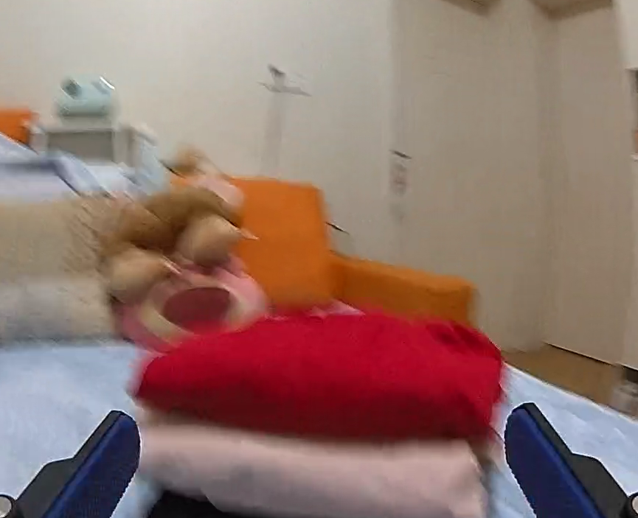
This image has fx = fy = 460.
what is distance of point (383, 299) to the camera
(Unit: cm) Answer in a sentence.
The estimated depth of point (383, 299) from the camera is 116.2 cm.
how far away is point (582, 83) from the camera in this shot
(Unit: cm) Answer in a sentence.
Point (582, 83) lies at roughly 202.4 cm from the camera.
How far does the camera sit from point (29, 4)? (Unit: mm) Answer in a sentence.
Measured from the camera, point (29, 4) is 1172 mm away.
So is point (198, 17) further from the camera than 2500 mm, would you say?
no
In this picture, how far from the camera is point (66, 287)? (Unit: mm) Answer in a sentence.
From the lens, point (66, 287) is about 897 mm away.
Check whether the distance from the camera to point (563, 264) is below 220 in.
yes
